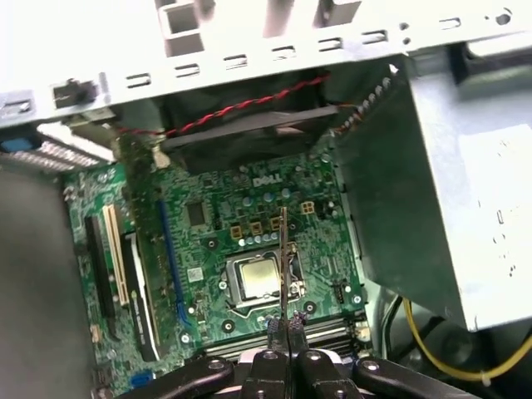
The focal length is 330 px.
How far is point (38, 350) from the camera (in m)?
0.23
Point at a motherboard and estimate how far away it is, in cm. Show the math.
Pixel: (178, 253)
Opposite edges: (79, 272), (346, 221)
Size in pixels = √((346 − 79)² + (272 − 221)²) = 272 px
Physical size ≈ 24.5 cm
Distance from the camera = focal length × physical size / size in pixels = 330 × 24.5 / 272 = 29.7 cm
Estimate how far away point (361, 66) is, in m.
0.17
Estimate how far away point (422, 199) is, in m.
0.18
